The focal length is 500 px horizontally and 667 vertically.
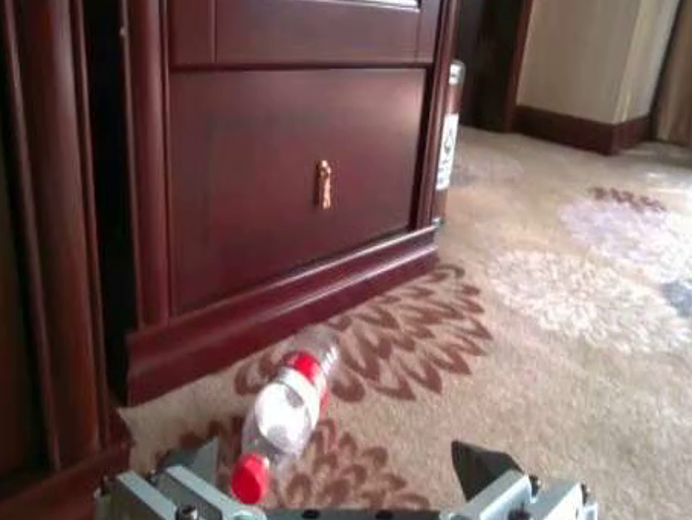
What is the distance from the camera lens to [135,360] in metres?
0.55

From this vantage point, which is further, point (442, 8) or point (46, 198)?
point (442, 8)

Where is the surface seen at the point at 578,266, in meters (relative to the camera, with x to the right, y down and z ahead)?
(0.479, 0.012, 1.069)

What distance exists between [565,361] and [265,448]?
48.4cm

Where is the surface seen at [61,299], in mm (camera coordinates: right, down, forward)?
(-210, 21, 349)

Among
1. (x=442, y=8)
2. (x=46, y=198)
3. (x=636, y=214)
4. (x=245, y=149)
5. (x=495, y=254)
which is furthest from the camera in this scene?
(x=636, y=214)

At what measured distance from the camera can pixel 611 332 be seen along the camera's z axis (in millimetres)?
848

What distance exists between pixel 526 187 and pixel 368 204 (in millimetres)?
893

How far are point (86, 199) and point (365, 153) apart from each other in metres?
0.50

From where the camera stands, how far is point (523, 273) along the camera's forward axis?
3.302 ft

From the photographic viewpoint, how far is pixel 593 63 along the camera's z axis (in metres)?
2.09

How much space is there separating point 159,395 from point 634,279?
943mm

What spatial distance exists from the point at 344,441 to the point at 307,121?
32.3cm

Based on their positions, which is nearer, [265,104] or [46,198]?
[46,198]

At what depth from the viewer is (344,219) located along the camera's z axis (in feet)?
2.58

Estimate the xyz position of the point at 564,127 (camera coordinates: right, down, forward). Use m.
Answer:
(0.911, -0.414, 2.177)

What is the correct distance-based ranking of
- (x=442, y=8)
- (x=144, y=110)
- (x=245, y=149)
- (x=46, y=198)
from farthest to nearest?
(x=442, y=8) → (x=245, y=149) → (x=144, y=110) → (x=46, y=198)

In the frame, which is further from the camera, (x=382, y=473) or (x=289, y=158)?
(x=289, y=158)

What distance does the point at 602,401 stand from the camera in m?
0.68

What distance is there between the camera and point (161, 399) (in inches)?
22.75

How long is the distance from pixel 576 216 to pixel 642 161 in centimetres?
93.5

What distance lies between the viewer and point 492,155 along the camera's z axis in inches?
73.05

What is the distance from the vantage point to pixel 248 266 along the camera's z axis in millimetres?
664
